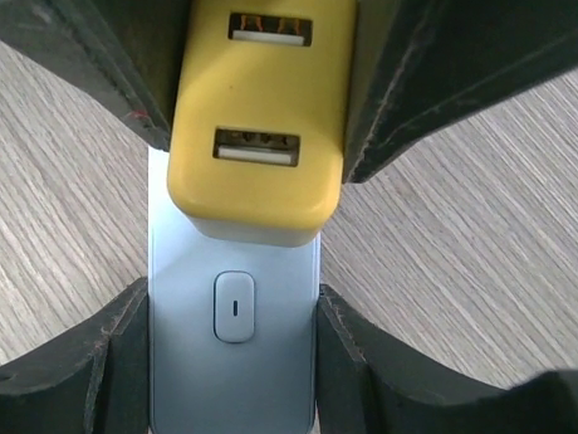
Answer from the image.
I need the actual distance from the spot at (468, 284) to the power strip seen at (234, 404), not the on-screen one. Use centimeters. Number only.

12

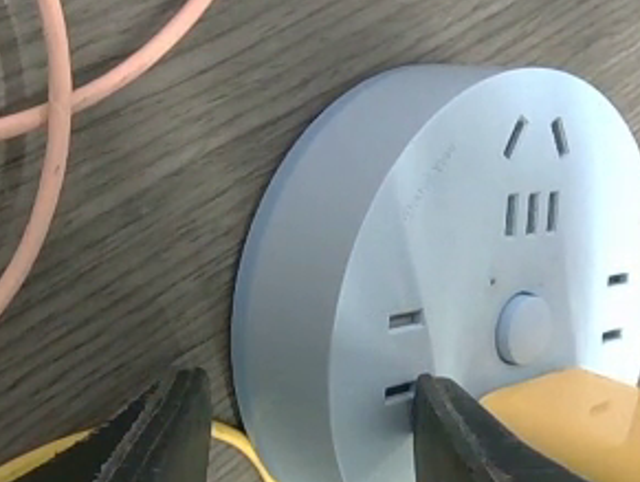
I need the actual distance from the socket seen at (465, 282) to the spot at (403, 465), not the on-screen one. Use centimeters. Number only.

3

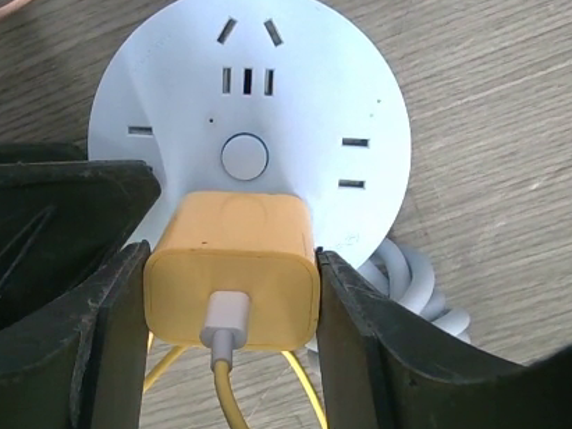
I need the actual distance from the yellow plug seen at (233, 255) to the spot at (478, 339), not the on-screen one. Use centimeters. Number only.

14

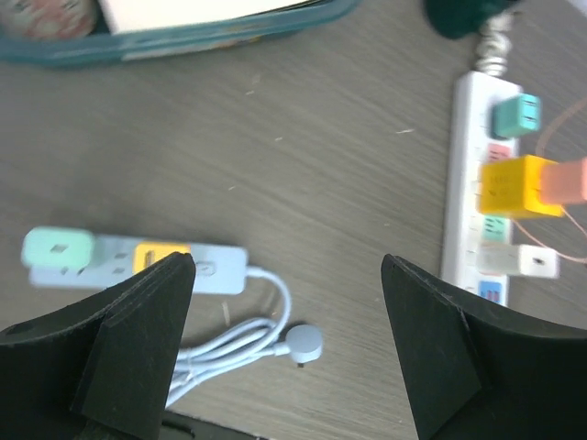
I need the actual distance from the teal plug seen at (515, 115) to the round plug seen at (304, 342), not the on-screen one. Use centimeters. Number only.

33

